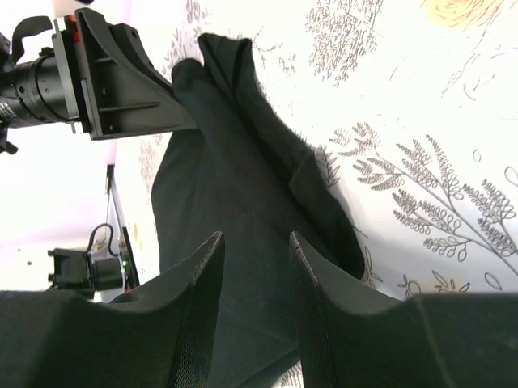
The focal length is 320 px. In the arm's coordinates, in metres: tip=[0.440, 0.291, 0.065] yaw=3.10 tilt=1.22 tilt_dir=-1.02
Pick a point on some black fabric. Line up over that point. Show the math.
Black fabric: at (239, 177)
Spot straight below the gripper: (321, 233)
Error right in the image ≈ -0.058 m
Error up in the image ≈ 0.034 m
Image right, in the arm's axes = (cos(yaw), sin(yaw)) = (cos(3.10), sin(3.10)) = (-0.999, 0.042)
Image up, in the arm's axes = (-sin(yaw), cos(yaw)) = (-0.042, -0.999)
Move = error right × image right + error up × image up = -0.058 × (-0.999, 0.042) + 0.034 × (-0.042, -0.999) = (0.057, -0.036) m
Goal = tip + move = (0.440, 0.291) + (0.057, -0.036) = (0.497, 0.255) m
Distance to move = √(0.057² + (-0.036)²) = 0.067 m
Lined up before moving (within 0.02 m)? 0.067 ≥ 0.02, so no
